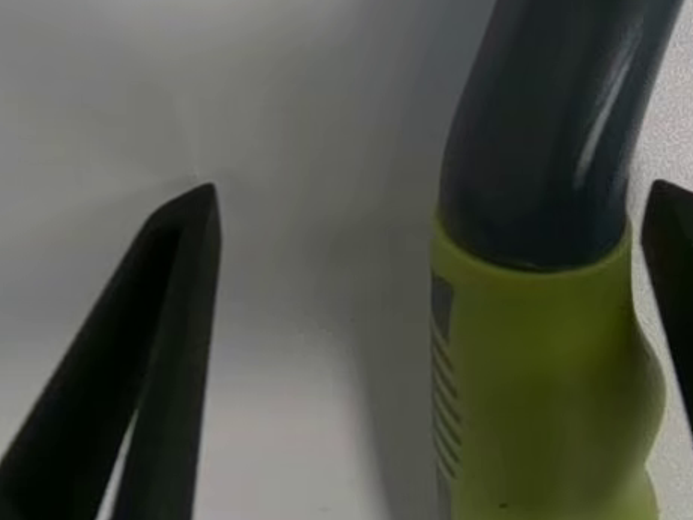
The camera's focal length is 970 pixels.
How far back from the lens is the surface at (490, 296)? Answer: 11.0 centimeters
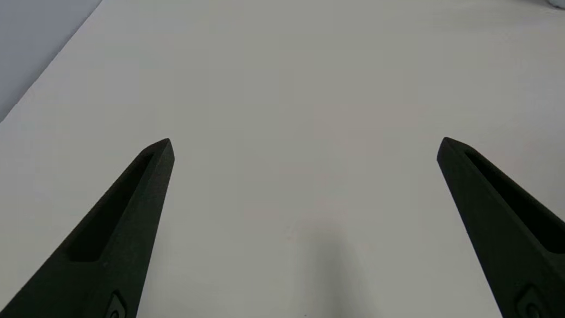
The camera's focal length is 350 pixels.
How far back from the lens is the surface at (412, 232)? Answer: 20.1 centimeters
